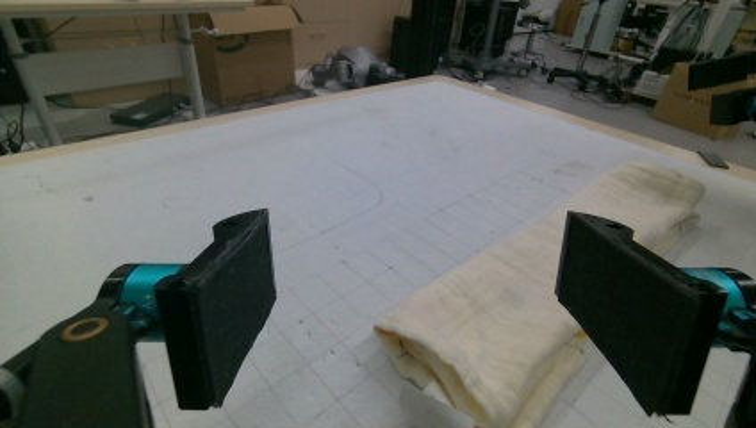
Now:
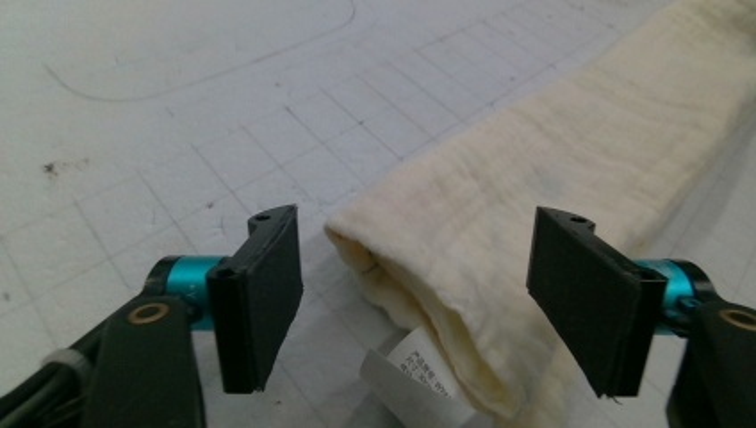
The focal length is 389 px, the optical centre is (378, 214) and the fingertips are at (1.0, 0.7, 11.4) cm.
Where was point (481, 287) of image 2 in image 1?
[471, 361]
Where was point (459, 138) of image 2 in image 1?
[453, 273]
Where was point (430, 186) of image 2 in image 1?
[436, 302]
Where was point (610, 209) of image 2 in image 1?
[555, 311]
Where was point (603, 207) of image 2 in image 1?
[551, 311]
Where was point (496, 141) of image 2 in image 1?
[478, 273]
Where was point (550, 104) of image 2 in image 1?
[513, 248]
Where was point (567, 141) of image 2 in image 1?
[526, 271]
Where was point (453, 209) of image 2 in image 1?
[452, 315]
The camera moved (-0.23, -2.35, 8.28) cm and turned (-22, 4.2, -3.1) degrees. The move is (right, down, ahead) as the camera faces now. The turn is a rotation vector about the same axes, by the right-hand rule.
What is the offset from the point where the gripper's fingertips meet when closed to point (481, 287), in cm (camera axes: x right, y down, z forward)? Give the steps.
Same point in image 1: (471, 361)
Lens distortion: small
With the camera's turn undone = (471, 361) rotated by (22, -4.2, 3.1) degrees = (432, 208)
Shift in y = 208 - 287 = -79 px
Pixels from centre = 208 - 214 = -6 px
Depth = (focal length · move down - pixels from centre · move ahead) / shift = (389 · (-2.35) - (-6) · 8.28) / (-79) = (-914.15 - (-49.68)) / (-79) = -864.47 / (-79) = 10.9 cm
Right of the camera = (x - centre x) · depth / focal length = (481 - 378) · 10.9 / 389 = 2.9 cm
Down from the camera = (y - centre y) · depth / focal length = (287 - 214) · 10.9 / 389 = 2.0 cm
From the fingertips = (right, down, depth) - fingertips = (2.9, 2.0, 10.9) - (1.0, 0.7, 11.4) = (1.9, 1.3, -0.5) cm
Between the fingers? maybe
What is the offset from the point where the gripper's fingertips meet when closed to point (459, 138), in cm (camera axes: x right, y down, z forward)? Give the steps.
Same point in image 1: (453, 273)
Lens distortion: small
With the camera's turn undone = (453, 273) rotated by (22, -4.2, 3.1) degrees = (425, 125)
Shift in x = 425 - 459 = -34 px
Pixels from centre = 425 - 378 = 47 px
Depth = (focal length · move right - pixels from centre · move ahead) / shift = (389 · (-0.23) - 47 · 8.28) / (-34) = (-89.47 - 389.16) / (-34) = -478.63 / (-34) = 14.1 cm
Right of the camera = (x - centre x) · depth / focal length = (459 - 378) · 14.1 / 389 = 2.9 cm
Down from the camera = (y - centre y) · depth / focal length = (138 - 214) · 14.1 / 389 = -2.8 cm
From the fingertips = (right, down, depth) - fingertips = (2.9, -2.8, 14.1) - (1.0, 0.7, 11.4) = (1.9, -3.5, 2.7) cm
Between the fingers? no
